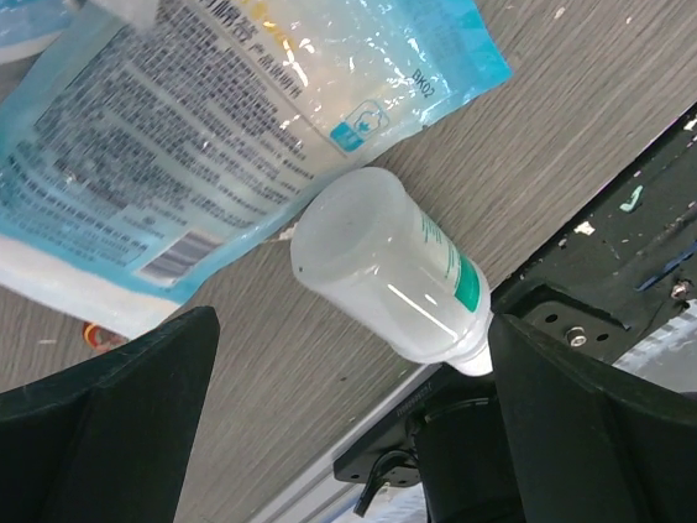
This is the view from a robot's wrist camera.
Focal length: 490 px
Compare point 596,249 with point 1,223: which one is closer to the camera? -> point 1,223
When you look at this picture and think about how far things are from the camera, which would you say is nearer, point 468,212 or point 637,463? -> point 637,463
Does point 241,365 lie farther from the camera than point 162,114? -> yep
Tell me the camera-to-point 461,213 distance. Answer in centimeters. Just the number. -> 18.9
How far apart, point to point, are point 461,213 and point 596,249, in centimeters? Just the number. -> 7.1
